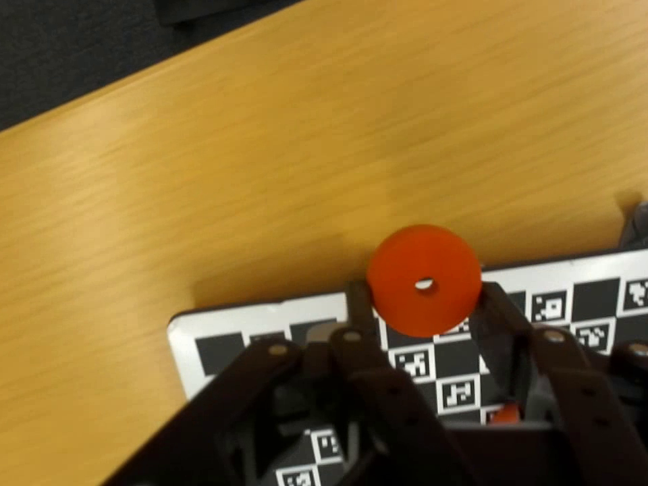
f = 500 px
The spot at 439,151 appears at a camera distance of 0.204 m.
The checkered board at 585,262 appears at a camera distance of 0.201 m.
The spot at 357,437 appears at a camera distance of 0.102 m.
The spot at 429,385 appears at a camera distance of 0.222 m.
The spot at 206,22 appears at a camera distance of 1.096 m.
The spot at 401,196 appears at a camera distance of 0.210 m.
